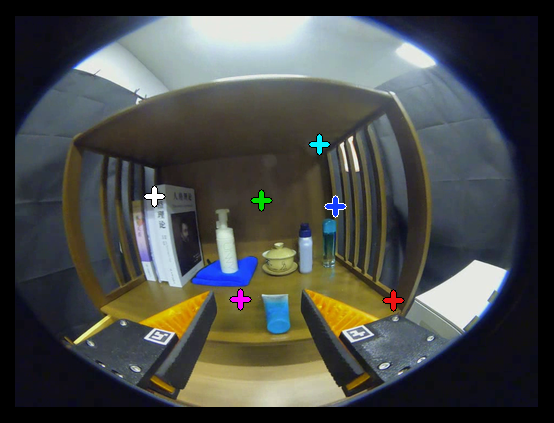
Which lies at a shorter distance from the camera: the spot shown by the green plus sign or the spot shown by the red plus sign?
spot shown by the red plus sign
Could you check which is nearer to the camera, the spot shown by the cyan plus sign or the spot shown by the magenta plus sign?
spot shown by the magenta plus sign
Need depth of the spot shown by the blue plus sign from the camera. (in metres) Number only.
0.48
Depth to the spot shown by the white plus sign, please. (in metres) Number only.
0.32
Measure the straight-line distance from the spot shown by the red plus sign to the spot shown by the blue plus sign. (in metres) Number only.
0.33
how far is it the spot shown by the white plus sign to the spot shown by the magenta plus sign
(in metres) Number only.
0.31
